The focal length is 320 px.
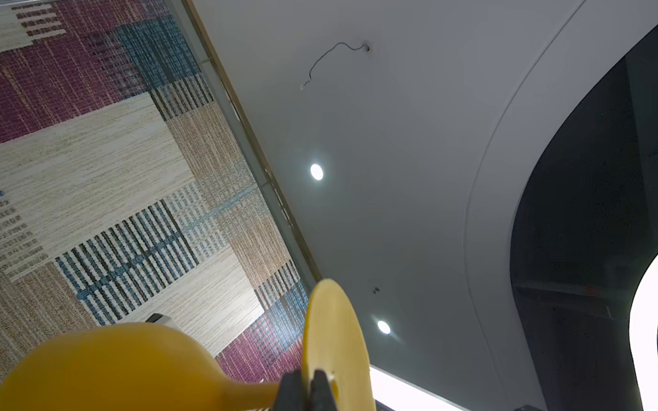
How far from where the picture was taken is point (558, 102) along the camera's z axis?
1.289 meters

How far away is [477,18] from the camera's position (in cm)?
130.8

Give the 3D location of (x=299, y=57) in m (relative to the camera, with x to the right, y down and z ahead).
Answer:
(-0.202, -0.883, 2.020)

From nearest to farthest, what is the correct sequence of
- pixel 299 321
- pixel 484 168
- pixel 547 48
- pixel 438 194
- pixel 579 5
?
pixel 299 321
pixel 579 5
pixel 547 48
pixel 484 168
pixel 438 194

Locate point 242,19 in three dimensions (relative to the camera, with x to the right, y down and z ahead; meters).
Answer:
(-0.609, -1.209, 2.170)

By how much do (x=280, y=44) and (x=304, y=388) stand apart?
88.75 inches

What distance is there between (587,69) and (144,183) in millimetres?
1452

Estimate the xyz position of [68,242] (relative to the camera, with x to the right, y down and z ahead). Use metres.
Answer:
(-0.489, 0.064, 0.558)

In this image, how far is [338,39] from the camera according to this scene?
1.766 m

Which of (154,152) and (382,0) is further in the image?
(382,0)

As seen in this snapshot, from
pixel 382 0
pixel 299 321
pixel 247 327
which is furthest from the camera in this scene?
pixel 382 0

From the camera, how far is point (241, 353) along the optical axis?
77.9 cm

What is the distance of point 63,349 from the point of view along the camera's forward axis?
0.138m

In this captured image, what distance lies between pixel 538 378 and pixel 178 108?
2.413m

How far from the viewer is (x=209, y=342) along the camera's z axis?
2.382 ft

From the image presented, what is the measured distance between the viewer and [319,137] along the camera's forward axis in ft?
7.464

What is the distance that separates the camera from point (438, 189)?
72.25 inches

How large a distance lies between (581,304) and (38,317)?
2342 mm

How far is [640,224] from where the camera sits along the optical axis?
1650 millimetres

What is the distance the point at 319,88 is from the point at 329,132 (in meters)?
0.281

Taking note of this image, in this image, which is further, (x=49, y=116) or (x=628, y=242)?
(x=628, y=242)

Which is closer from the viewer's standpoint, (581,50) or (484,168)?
(581,50)

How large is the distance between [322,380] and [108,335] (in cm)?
12.2
